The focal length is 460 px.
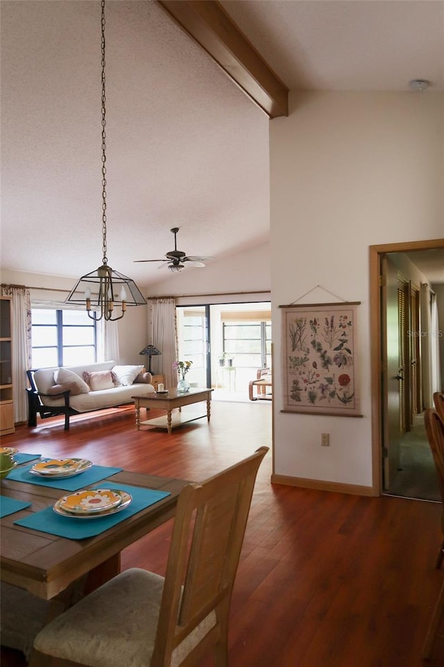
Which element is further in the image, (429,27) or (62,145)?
(62,145)

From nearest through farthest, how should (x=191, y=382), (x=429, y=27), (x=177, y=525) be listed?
(x=177, y=525), (x=429, y=27), (x=191, y=382)

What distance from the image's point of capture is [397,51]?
307 cm

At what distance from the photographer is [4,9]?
279cm

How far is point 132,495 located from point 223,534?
50cm

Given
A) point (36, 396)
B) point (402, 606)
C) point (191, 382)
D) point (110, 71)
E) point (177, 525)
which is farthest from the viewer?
point (191, 382)

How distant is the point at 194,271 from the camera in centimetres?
980

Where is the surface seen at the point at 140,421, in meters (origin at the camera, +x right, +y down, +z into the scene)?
(-1.23, 1.33, 7.01)

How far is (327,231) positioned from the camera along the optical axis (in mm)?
3992

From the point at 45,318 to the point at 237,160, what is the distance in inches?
175

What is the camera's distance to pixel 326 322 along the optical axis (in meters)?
3.99

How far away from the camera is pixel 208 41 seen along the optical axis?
2953 mm

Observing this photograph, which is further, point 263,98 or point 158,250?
point 158,250

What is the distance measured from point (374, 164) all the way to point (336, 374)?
1751mm

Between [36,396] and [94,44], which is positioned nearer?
[94,44]

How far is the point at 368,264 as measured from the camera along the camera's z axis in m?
3.84

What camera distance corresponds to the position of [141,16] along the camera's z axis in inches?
117

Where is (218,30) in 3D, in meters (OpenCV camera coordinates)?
(-0.02, -1.88, 2.88)

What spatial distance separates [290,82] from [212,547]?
12.3 ft

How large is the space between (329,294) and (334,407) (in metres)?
0.96

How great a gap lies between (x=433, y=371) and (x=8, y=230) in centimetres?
504

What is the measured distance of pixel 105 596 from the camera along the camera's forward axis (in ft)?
5.22

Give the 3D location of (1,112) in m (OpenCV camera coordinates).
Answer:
(-1.75, -1.75, 3.68)
